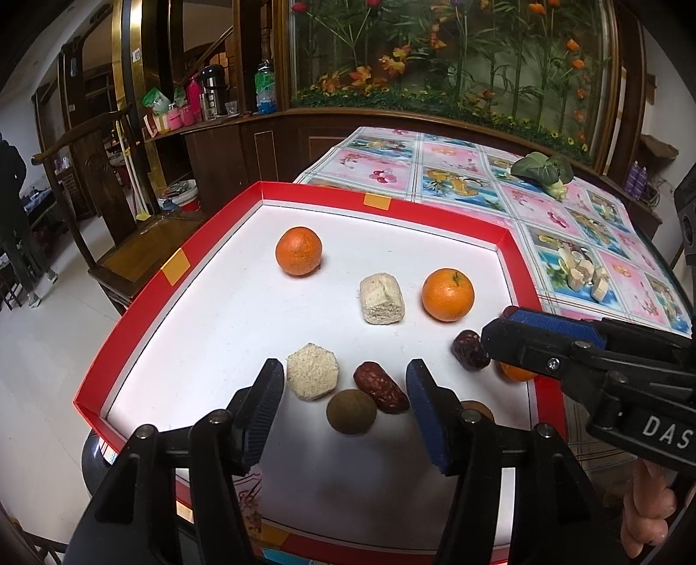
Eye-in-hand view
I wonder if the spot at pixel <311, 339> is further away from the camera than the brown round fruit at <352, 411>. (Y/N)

Y

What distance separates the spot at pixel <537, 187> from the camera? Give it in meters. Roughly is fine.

approximately 0.40 m

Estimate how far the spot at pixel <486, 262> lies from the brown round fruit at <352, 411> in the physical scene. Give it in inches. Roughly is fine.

approximately 7 in

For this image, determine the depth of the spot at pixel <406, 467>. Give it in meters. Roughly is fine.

approximately 0.10 m

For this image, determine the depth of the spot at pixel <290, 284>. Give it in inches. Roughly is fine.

approximately 7 in

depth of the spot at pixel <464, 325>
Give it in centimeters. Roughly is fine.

approximately 16 cm

